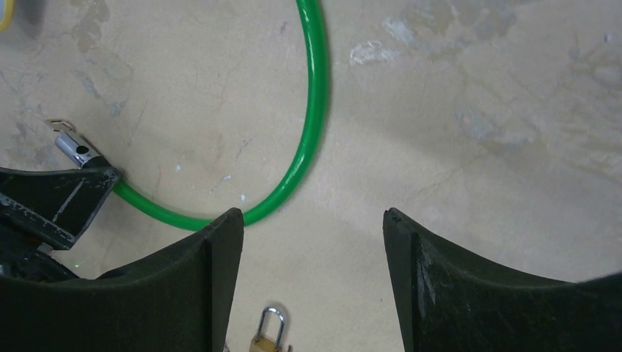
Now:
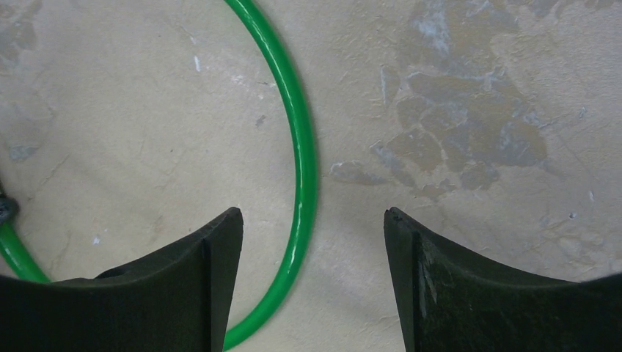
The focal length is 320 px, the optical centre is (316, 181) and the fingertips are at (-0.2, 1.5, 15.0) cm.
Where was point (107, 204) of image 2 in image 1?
[180, 134]
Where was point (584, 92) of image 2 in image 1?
out of view
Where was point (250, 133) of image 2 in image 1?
[277, 41]
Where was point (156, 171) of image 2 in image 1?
[210, 96]
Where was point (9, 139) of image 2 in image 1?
[107, 99]
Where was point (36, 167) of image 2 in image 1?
[128, 116]
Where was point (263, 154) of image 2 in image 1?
[291, 57]
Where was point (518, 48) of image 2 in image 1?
out of view
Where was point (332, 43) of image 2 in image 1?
out of view
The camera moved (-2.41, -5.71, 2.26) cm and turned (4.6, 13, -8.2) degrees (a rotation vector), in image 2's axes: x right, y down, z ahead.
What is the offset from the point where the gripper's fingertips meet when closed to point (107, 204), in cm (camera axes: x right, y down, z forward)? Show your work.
Match in image 1: (180, 134)
Lens distortion: small
Corrected for the turn = (180, 134) rotated by (-4.6, -13, 8.2) degrees = (94, 129)
Shift in y = 129 − 204 = -75 px
Pixels from centre = 129 − 181 = -52 px
Depth = (focal length × move down − pixels from centre × move ahead) / shift = (320 × (-5.71) − (-52) × 2.26) / (-75) = (-1827.2 − (-117.52)) / (-75) = -1709.68 / (-75) = 22.8 cm
Right of the camera ≈ -15.1 cm
Down from the camera ≈ 1.7 cm
Offset = (right, down, depth) − fingertips = (-15.1, 1.7, 22.8) − (-0.2, 1.5, 15.0) = (-14.9, 0.2, 7.8) cm
Would the fingertips close on that exact spot? no
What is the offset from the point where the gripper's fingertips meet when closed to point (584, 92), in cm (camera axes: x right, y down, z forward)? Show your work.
Match in image 1: out of view, so can't triangulate
Depth ≈ 15.9 cm
Right of the camera ≈ 13.5 cm
Down from the camera ≈ -4.5 cm
Offset = (right, down, depth) − fingertips = (13.5, -4.5, 15.9) − (-0.2, 1.5, 15.0) = (13.7, -6.0, 0.9) cm
Would the fingertips close on that exact spot? no
